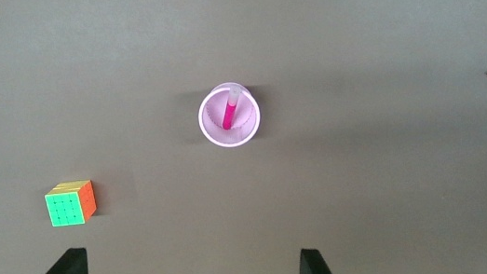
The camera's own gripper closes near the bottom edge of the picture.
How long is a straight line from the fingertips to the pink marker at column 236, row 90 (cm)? 37.7 cm
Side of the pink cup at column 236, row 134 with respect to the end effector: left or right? right
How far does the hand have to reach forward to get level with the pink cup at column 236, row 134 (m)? 0.431 m
